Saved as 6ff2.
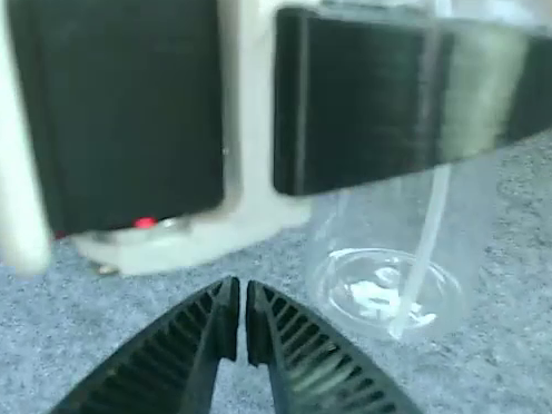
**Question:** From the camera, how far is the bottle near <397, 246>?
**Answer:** Approximately 27.5 cm.

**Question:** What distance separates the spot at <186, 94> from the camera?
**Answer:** Approximately 7.0 cm.

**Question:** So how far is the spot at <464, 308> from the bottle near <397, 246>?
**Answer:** Approximately 5.0 cm.

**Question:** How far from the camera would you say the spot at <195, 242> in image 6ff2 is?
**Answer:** Approximately 7.9 cm.

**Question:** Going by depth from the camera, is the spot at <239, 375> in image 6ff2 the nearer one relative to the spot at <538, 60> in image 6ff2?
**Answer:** Nope.

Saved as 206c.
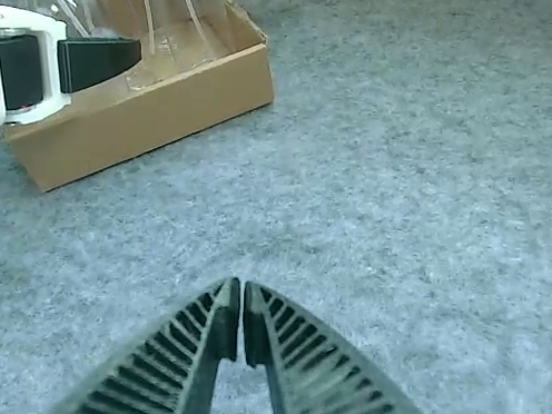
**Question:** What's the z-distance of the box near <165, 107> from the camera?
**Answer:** Approximately 28.4 cm.

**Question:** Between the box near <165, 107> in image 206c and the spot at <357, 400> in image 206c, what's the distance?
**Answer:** Approximately 23.0 cm.

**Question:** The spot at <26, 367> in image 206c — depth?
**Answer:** Approximately 21.7 cm.

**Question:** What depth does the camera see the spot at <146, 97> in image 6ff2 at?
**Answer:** Approximately 6.8 cm.

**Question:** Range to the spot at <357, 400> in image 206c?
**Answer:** Approximately 8.7 cm.

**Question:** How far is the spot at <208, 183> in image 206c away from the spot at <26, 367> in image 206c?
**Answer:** Approximately 12.3 cm.

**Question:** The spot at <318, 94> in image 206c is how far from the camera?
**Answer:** Approximately 31.9 cm.

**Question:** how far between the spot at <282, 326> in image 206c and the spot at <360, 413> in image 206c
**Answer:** Approximately 3.0 cm.

